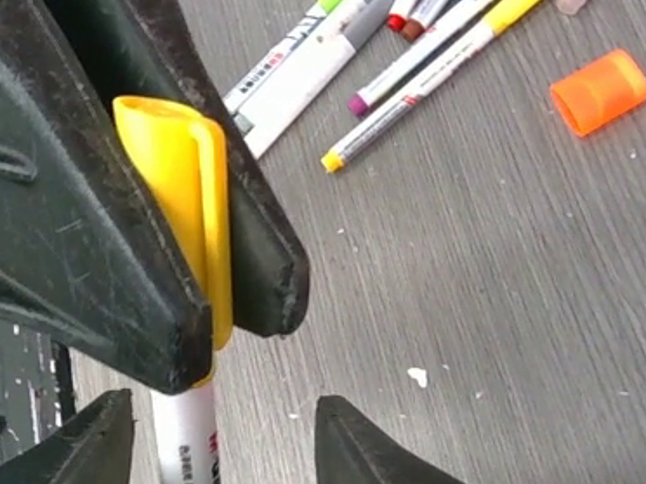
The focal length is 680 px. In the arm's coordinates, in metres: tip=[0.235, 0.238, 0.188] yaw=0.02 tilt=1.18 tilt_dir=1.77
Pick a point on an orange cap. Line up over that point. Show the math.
Orange cap: at (610, 85)
Where the gripper would land: (222, 408)
Offset right in the picture ≈ 0.110 m
Offset up in the picture ≈ 0.153 m
Picture right, in the arm's axes = (cos(yaw), sin(yaw)) = (cos(0.02), sin(0.02)) = (1.000, 0.020)
Picture up, in the arm's axes = (-sin(yaw), cos(yaw)) = (-0.020, 1.000)
Move = offset right · picture right + offset up · picture up = 0.110 · (1.000, 0.020) + 0.153 · (-0.020, 1.000) = (0.107, 0.155) m
Target = tip + move = (0.235, 0.238) + (0.107, 0.155) = (0.342, 0.393) m
Distance to move = √(0.107² + 0.155²) = 0.188 m
Lined up before moving (within 0.02 m)? 0.188 ≥ 0.02, so no
